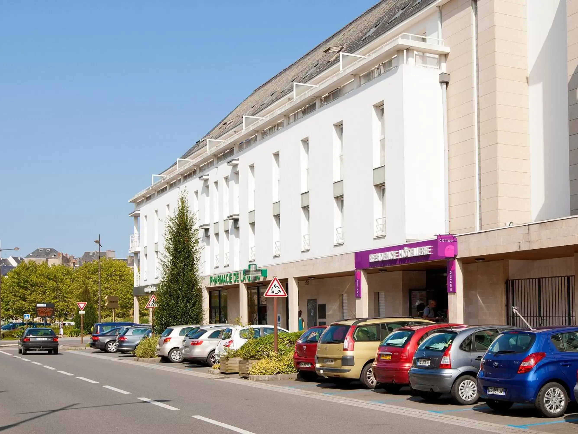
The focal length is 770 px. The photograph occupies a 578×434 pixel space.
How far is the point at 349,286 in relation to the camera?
34.1 meters

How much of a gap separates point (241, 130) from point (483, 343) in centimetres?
2879

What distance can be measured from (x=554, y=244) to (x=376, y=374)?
6.74 m

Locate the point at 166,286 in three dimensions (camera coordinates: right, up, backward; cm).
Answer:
(-598, -339, -3779)

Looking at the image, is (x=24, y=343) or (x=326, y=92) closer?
(x=326, y=92)

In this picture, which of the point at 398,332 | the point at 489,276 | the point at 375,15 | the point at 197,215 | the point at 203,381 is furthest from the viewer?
the point at 197,215

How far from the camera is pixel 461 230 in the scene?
26605 millimetres

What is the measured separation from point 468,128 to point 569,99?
12.0 feet

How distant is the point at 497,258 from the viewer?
2480cm

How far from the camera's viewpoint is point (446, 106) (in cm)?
2786

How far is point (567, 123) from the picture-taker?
24.6m

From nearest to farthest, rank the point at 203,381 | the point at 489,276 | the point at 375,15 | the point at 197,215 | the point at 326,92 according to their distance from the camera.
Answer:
the point at 203,381 < the point at 489,276 < the point at 326,92 < the point at 375,15 < the point at 197,215

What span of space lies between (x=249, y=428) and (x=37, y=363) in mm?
22733

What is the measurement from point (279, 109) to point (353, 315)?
10.6 metres

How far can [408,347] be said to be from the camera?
16063mm

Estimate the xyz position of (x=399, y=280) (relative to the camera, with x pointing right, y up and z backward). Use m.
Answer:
(4.42, -2.55, -30.82)

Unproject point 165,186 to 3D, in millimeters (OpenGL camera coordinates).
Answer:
(-9038, 2236, -56681)

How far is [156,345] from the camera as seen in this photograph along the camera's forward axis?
110 ft

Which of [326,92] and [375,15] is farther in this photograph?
[375,15]

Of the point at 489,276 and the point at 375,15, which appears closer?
the point at 489,276

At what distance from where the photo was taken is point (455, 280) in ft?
78.0

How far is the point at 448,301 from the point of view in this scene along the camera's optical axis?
23830 millimetres

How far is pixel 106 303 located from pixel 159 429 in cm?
5446
